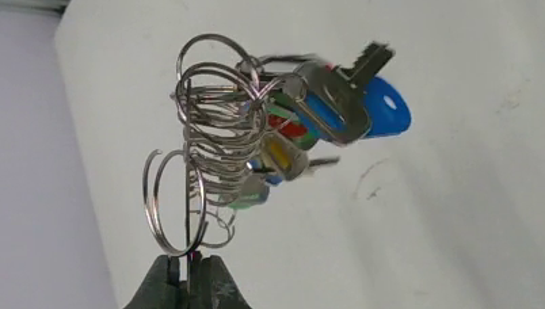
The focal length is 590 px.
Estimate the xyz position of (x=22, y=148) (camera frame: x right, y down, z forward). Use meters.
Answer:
(-0.336, -0.009, 0.760)

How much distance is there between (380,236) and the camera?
17.08 inches

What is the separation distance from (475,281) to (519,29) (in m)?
0.152

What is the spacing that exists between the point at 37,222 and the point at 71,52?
0.901 feet

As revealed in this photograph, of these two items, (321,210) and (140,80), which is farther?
(140,80)

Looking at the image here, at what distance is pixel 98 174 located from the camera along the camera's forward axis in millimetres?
796

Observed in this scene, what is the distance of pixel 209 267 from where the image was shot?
12.7 centimetres

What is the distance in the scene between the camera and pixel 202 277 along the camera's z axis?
0.121 metres

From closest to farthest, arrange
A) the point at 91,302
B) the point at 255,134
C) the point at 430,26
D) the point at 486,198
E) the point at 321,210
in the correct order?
the point at 255,134 < the point at 486,198 < the point at 430,26 < the point at 321,210 < the point at 91,302

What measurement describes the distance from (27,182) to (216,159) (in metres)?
0.671

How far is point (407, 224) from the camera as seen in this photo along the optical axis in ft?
1.366

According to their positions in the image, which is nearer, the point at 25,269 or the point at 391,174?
the point at 391,174

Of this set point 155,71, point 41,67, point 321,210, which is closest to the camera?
point 321,210

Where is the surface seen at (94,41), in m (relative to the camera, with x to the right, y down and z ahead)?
(-0.248, -0.157, 0.805)

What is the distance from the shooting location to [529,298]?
0.353 m

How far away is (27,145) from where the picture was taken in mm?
766

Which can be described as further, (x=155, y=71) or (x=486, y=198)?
(x=155, y=71)

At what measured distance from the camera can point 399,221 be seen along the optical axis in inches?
16.60

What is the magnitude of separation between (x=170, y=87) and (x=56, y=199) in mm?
248

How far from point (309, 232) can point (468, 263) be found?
14.0cm

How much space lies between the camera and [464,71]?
38.5 cm

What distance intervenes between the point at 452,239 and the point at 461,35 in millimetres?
128

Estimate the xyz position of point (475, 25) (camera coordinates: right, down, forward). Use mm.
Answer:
(122, -78, 381)
